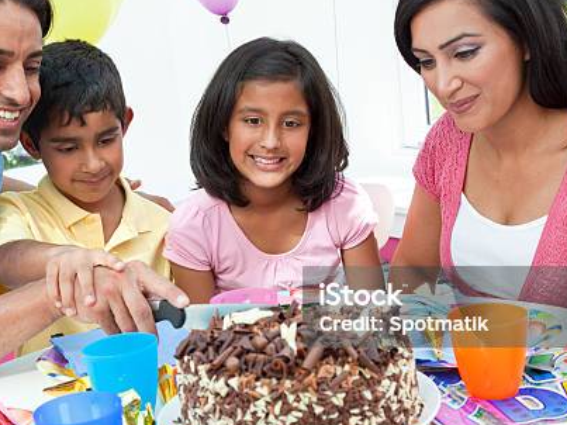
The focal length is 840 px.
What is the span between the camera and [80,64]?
71.3 inches

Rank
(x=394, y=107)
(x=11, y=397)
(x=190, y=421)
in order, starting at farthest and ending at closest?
(x=394, y=107), (x=11, y=397), (x=190, y=421)

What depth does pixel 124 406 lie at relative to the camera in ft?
3.22

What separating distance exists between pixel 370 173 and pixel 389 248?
663 mm

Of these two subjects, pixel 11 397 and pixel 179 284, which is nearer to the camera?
pixel 11 397

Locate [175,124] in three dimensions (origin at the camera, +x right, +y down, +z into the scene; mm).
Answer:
(-528, -429, 4046)

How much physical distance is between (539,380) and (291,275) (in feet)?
2.62

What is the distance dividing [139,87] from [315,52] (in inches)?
34.9

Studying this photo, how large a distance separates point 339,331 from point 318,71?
1.02 meters

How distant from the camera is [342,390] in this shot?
880 millimetres

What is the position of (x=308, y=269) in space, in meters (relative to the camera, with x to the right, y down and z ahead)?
(0.05, 0.12, 1.84)

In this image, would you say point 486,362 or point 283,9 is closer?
point 486,362

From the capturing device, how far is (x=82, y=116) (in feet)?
5.71

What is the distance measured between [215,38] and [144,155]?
650mm

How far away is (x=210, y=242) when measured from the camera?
1849 millimetres

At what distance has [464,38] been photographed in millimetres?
1546

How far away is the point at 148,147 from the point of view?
3976mm

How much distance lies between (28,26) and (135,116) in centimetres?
231

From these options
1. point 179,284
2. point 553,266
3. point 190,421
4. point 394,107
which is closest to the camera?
point 190,421

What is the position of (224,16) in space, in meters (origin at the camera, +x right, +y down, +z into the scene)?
(-0.19, -0.62, 2.64)

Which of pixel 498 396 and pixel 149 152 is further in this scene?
pixel 149 152

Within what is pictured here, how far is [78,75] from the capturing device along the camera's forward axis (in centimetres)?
177

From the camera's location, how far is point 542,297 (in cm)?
157
